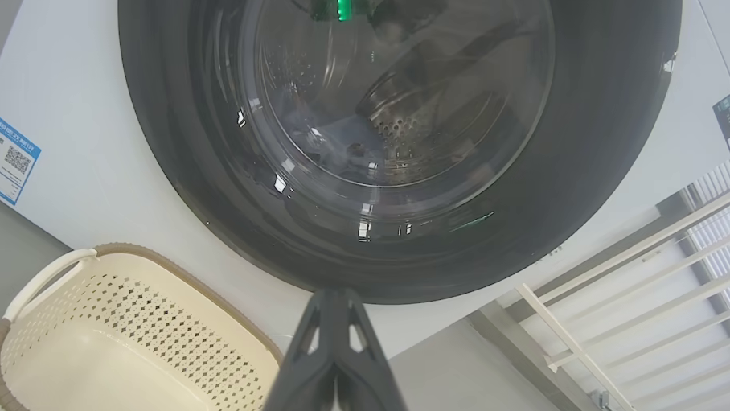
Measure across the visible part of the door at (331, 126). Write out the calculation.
Real size ≈ 47.5 cm
Edges: (141, 126), (652, 126)
Size in pixels = 652 − 141 = 511 px
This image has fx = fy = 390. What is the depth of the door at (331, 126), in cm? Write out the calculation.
Depth = focal length × real size / size in pixels = 390 × 47.5 / 511 = 36.3 cm
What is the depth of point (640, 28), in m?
0.303
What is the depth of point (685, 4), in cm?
32.2
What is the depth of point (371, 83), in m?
0.394
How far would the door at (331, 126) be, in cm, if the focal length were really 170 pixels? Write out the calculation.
Depth = focal length × real size / size in pixels = 170 × 47.5 / 511 = 15.8 cm
